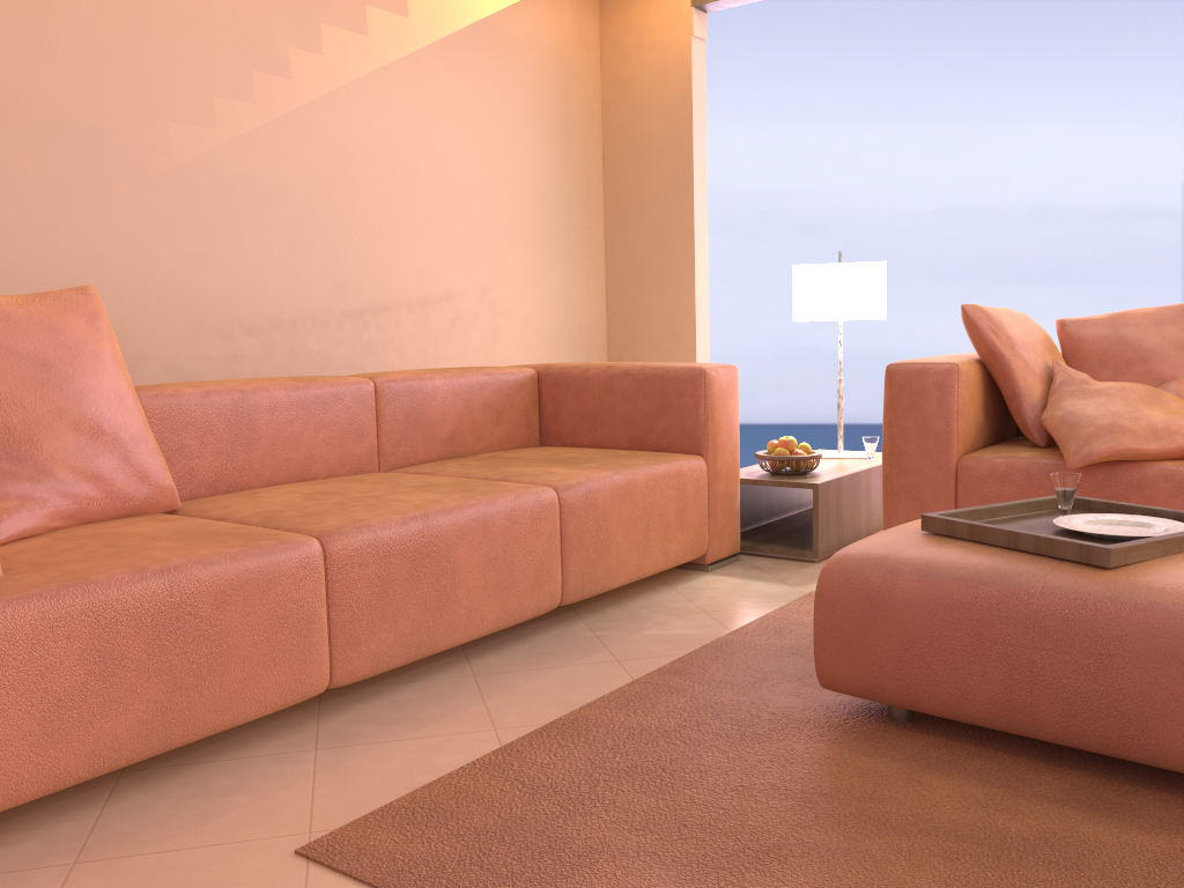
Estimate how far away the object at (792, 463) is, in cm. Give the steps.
Edge pixels: (755, 457), (821, 458)
Physical size ~ 23.1 cm
Size in the image = sqrt((821 - 755)**2 + (458 - 457)**2) = 66 px
Focal length ~ 1030 px
Depth = focal length * physical size / size in the image = 1030 * 23.1 / 66 = 360.5 cm
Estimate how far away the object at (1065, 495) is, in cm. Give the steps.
Edge pixels: (1065, 471), (1065, 514)
Physical size ~ 9.3 cm
Size in the image = 514 - 471 = 43 px
Depth = focal length * physical size / size in the image = 1030 * 9.3 / 43 = 222.8 cm
